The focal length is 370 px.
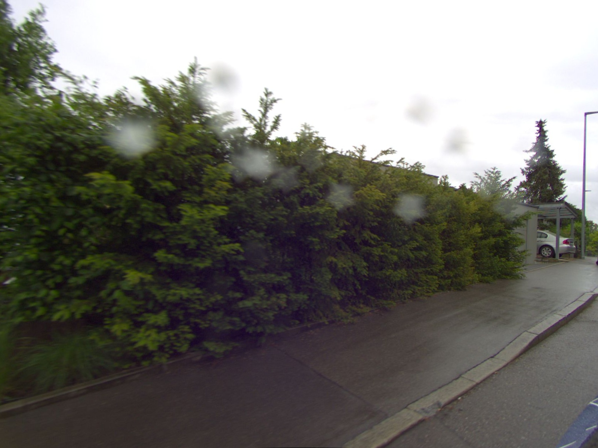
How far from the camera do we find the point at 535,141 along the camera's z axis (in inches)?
955

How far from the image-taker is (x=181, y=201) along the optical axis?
3615mm

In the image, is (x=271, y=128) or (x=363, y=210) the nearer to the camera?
(x=271, y=128)

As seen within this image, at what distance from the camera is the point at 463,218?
8531mm

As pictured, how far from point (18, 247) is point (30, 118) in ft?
3.44

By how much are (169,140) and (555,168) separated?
87.8 feet

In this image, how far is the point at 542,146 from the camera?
24.0 metres

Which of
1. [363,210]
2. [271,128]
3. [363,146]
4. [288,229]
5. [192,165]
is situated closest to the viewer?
[192,165]

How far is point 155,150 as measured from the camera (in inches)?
129

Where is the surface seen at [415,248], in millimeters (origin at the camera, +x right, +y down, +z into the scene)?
(2257, 459, 7142)

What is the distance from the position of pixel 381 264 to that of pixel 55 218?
176 inches

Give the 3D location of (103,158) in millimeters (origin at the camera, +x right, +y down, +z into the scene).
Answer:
(-1709, -548, 3257)

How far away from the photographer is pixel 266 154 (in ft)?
14.4

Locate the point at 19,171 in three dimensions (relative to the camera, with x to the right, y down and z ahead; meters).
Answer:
(-2.39, -0.43, 3.19)

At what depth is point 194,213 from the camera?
3165 mm

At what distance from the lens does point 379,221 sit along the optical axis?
6030 mm

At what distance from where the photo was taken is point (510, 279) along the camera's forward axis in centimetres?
954

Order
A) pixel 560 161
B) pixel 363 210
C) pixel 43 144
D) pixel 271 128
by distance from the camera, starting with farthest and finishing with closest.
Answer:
1. pixel 560 161
2. pixel 363 210
3. pixel 271 128
4. pixel 43 144

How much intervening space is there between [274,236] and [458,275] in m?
5.13

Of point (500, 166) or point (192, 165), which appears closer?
point (192, 165)

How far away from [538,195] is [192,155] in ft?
84.6

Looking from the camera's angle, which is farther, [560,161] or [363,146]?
[560,161]

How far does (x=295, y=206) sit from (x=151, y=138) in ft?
6.24
